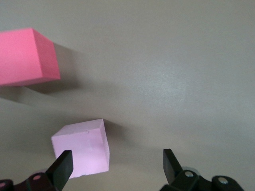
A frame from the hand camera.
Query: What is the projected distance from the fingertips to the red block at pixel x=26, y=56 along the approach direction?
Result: Approximately 3.3cm
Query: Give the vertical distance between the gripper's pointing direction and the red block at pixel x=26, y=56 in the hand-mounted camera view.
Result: 10.5cm up
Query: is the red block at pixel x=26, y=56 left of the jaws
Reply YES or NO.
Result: YES
